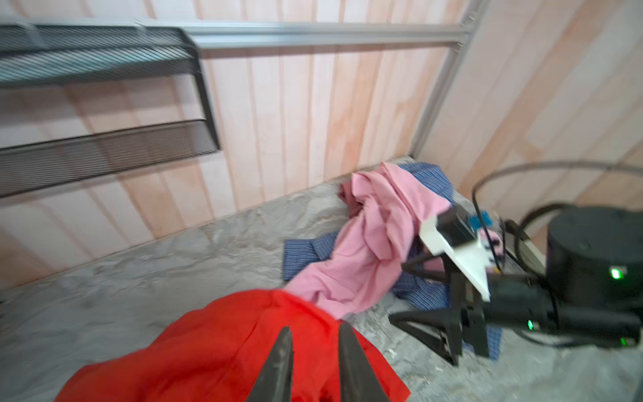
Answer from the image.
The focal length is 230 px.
- how much to nudge the hand left or right for the cloth at x=427, y=295
- Probably 0.216 m to the right.
- Distance from the end of the fingers to the pink garment at x=345, y=283, please.
- Around 0.377 m, I'd say.
